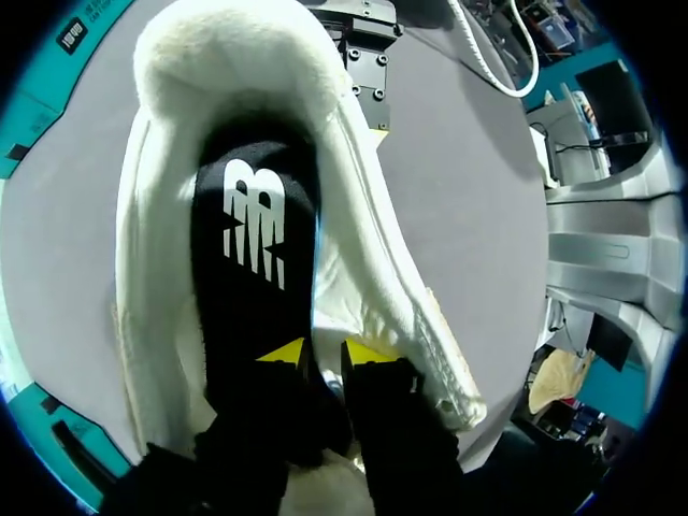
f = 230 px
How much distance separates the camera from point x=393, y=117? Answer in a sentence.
From where the picture was taken, point x=393, y=117 is about 147 millimeters away.
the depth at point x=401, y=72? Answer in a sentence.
The camera is separated from point x=401, y=72 by 145 millimeters.
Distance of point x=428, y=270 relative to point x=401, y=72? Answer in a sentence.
The estimated distance from point x=428, y=270 to point x=401, y=72 is 173 millimeters.
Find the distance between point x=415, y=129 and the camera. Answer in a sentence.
Point x=415, y=129 appears at a camera distance of 151 millimeters.
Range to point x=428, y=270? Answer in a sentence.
The camera is separated from point x=428, y=270 by 161 millimeters.
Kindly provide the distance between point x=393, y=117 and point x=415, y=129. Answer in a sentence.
Going straight from point x=393, y=117 to point x=415, y=129 covers 20 millimeters.
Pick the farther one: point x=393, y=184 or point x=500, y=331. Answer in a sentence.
Ranking point x=393, y=184 and point x=500, y=331 by depth, the farther comes out as point x=500, y=331.
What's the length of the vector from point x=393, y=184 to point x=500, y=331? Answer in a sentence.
Point x=500, y=331 lies at a distance from point x=393, y=184 of about 193 millimeters.
